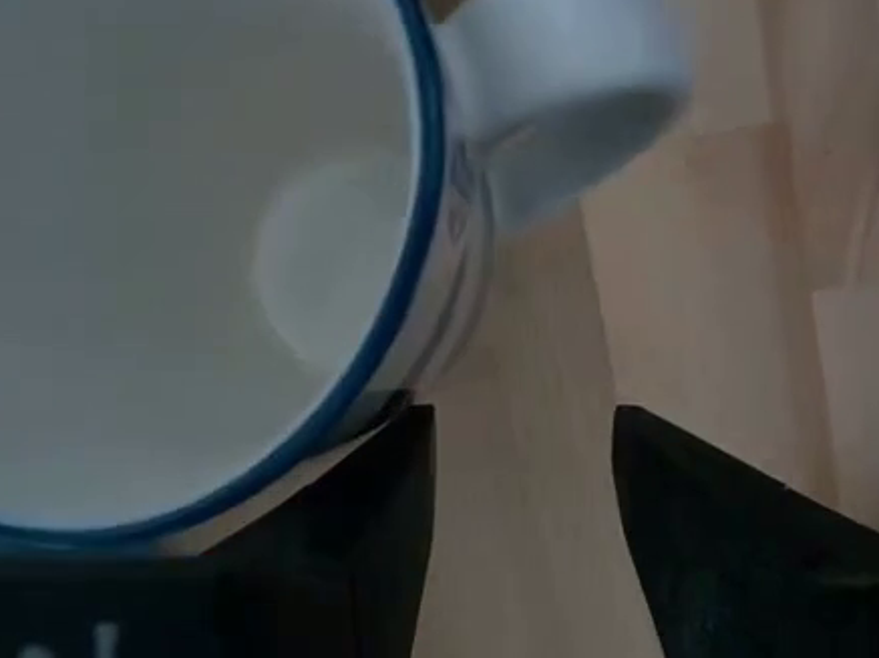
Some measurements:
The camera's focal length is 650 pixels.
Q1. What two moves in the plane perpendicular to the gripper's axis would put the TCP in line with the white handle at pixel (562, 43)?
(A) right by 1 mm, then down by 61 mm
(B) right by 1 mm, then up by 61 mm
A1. (B)

